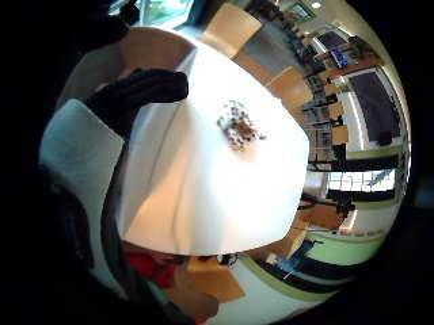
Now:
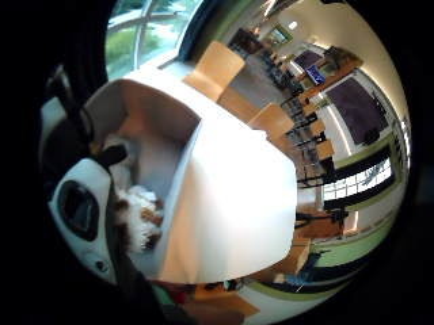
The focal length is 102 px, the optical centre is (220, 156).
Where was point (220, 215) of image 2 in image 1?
[218, 172]
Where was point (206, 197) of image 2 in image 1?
[204, 147]
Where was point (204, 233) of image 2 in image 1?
[197, 190]
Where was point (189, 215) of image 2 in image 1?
[181, 167]
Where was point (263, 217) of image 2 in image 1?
[268, 184]
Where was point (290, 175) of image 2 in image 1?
[303, 144]
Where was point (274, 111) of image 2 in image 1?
[292, 78]
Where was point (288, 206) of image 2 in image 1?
[295, 180]
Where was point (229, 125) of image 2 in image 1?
[240, 77]
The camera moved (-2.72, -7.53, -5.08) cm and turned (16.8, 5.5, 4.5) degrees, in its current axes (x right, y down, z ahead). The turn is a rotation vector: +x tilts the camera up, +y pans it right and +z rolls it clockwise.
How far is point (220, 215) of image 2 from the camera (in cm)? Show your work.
In image 1: (218, 172)
Lens distortion: too large to triangulate
Depth ≈ 33.9 cm
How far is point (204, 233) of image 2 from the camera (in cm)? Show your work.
In image 1: (197, 190)
Lens distortion: too large to triangulate
Depth ≈ 28.5 cm
